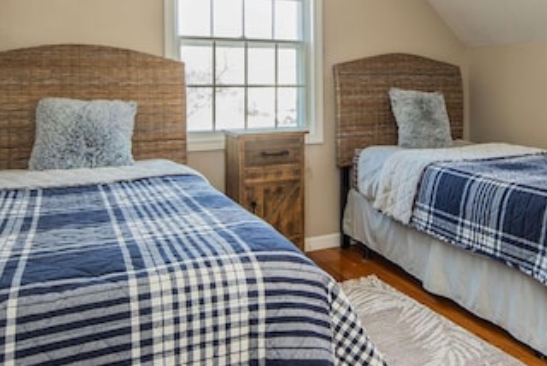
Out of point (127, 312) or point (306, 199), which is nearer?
point (127, 312)

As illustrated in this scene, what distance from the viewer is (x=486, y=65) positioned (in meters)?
4.31

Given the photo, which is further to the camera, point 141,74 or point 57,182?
point 141,74

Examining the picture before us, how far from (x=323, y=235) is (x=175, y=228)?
8.23 ft

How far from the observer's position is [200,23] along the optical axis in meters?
3.77

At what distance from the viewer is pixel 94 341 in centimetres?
123

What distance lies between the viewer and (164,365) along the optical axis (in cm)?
126

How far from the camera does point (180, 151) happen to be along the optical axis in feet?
11.8

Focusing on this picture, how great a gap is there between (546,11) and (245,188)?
2.27 metres

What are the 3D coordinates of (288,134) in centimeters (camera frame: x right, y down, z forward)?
(10, -31, 360)

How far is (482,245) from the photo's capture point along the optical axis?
263 centimetres

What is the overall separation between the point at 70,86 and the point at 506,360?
269 centimetres

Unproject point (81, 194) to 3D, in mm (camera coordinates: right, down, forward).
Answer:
(-745, 39, 2407)

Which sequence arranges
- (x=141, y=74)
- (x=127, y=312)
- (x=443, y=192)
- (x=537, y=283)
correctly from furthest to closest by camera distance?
(x=141, y=74) → (x=443, y=192) → (x=537, y=283) → (x=127, y=312)

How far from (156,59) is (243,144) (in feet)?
2.40

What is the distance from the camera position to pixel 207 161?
380cm

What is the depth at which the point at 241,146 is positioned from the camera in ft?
11.5

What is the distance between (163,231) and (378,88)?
2739mm

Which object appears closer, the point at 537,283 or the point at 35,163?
the point at 537,283

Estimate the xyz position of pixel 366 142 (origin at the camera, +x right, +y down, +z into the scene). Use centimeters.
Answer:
(68, -29, 408)

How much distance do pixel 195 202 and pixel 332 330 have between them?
871 millimetres

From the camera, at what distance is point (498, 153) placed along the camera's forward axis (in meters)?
3.48

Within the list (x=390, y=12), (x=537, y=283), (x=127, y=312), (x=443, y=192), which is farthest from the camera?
(x=390, y=12)
